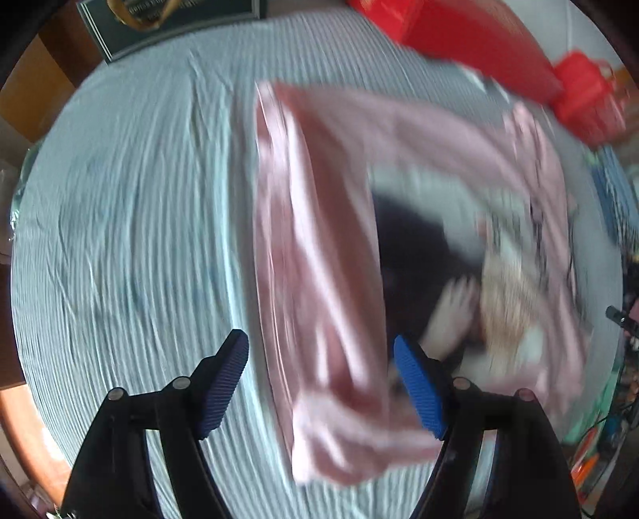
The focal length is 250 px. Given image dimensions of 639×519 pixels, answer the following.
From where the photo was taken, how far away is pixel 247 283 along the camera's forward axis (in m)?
0.19

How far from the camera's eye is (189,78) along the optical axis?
20.9 cm

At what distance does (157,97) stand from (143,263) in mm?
215

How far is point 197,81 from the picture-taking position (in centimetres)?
21.0

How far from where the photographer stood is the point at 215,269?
19.2 centimetres

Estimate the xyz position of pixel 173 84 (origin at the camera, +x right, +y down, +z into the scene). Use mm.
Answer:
(-187, -238, 206)

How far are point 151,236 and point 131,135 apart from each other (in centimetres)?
14.5

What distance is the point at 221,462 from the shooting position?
0.557ft

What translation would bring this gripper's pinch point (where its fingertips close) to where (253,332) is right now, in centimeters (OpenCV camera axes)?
(-5.1, 1.6, 5.6)

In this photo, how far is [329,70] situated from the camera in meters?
0.23

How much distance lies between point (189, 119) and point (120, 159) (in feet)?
0.31

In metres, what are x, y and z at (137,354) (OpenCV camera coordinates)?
(-0.169, 0.080, 0.174)

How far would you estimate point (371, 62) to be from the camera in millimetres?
238

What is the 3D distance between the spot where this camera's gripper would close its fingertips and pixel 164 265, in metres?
0.15

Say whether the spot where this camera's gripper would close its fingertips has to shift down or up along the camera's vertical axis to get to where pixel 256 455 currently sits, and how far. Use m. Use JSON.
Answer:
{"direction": "down", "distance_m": 0.139}

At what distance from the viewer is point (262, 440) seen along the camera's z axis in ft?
0.58

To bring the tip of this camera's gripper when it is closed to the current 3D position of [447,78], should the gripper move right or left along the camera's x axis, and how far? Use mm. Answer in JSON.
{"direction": "right", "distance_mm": 201}

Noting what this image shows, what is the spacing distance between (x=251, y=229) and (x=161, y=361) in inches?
5.73

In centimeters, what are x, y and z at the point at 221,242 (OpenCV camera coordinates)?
(-8.2, -2.3, 19.4)

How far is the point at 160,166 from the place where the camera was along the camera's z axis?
19.5cm

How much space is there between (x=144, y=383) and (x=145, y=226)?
0.492 ft

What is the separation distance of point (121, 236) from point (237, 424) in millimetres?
210
